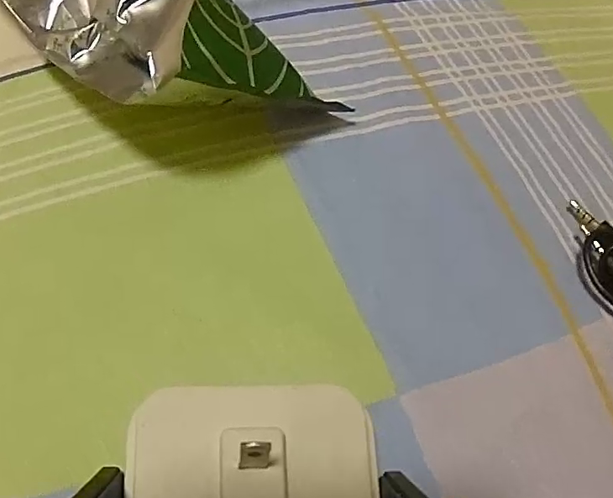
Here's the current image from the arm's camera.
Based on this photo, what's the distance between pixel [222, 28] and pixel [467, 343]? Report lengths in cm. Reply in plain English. The vector from pixel [222, 28] to pixel [467, 343] has a length of 13.2 centimeters.
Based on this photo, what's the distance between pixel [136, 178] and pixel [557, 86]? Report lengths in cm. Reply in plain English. The vector from pixel [136, 178] to pixel [557, 86] has a length of 19.2 centimeters.
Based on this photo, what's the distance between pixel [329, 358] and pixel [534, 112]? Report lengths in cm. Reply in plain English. The vector from pixel [329, 358] to pixel [534, 112] has a length of 14.9 centimeters.
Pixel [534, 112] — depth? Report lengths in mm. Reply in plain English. Pixel [534, 112] appears at a camera distance of 257 millimeters.
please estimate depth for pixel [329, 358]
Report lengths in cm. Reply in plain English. In camera coordinates, pixel [329, 358] has a depth of 18.7 centimeters.
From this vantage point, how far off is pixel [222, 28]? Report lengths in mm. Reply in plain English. Along the camera's viewing axis, pixel [222, 28] is 205 millimeters out.
